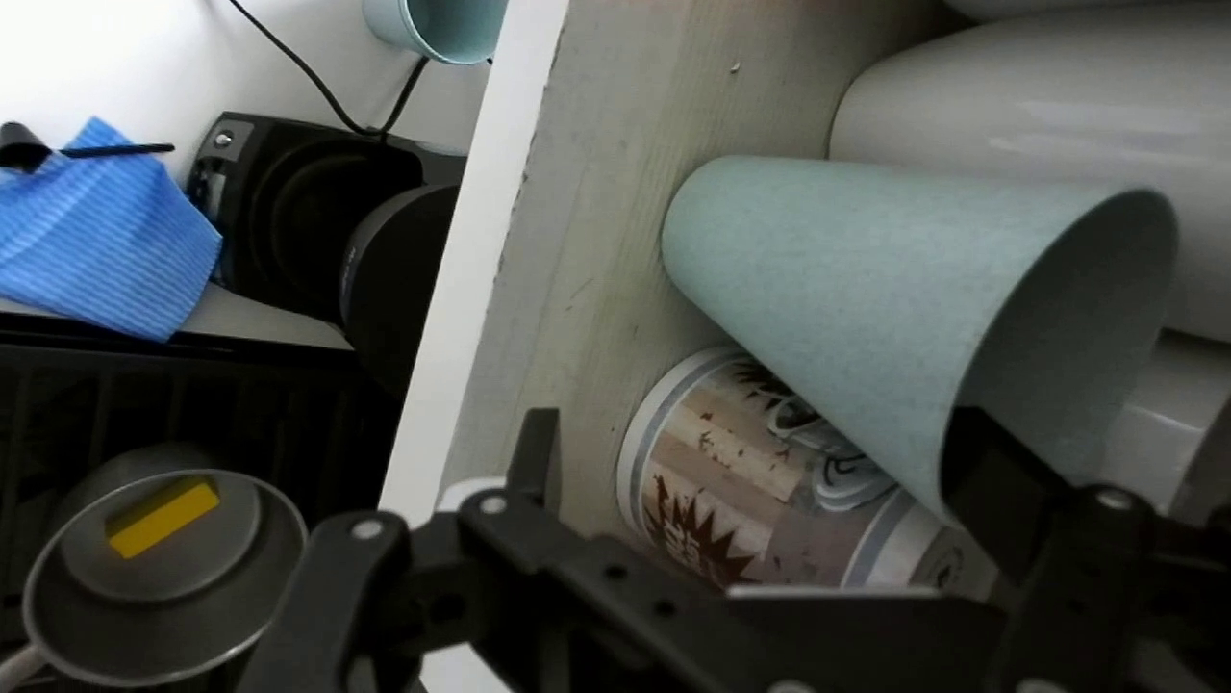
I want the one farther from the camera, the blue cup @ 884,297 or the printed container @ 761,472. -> printed container
